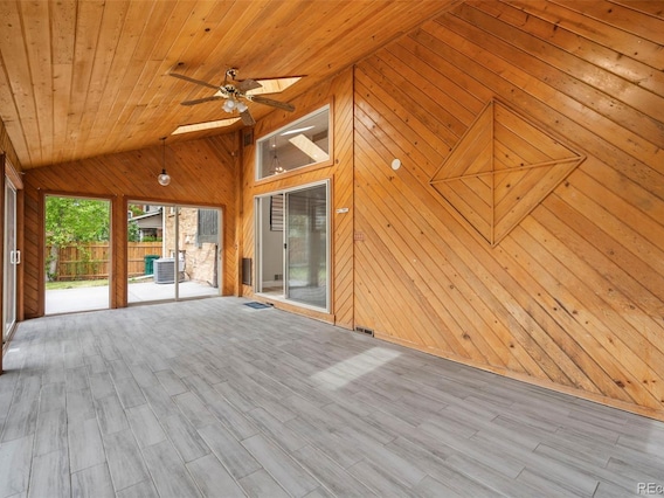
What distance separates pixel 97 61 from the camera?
243 cm

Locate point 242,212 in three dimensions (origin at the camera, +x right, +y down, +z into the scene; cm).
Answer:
(-207, -85, 720)

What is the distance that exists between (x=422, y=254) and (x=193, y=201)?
529 centimetres

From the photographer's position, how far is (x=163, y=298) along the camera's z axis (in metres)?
6.64

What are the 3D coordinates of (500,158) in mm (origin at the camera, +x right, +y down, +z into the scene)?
(1655, -887, 2981)

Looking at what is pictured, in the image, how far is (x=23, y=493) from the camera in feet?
5.06

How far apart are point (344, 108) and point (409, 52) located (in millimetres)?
1189

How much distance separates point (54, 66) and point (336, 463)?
11.1ft

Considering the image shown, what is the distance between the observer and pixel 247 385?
2.73 m

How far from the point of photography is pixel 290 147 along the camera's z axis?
230 inches

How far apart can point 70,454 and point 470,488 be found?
2.24 m

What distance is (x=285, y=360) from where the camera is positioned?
10.8 feet

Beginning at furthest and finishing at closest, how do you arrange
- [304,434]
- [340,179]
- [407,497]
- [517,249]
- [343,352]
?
1. [340,179]
2. [343,352]
3. [517,249]
4. [304,434]
5. [407,497]

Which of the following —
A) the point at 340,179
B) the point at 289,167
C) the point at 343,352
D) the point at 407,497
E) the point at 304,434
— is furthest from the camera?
the point at 289,167

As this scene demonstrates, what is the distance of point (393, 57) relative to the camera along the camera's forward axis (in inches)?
155

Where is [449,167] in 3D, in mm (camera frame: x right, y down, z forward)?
(1292, -892, 3357)

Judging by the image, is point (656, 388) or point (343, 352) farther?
point (343, 352)

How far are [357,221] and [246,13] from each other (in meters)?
2.67

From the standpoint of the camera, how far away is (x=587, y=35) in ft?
8.14

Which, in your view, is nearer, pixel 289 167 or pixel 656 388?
pixel 656 388

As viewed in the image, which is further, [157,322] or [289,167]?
[289,167]

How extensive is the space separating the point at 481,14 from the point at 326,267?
361 centimetres

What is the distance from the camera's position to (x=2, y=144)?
3.09 meters
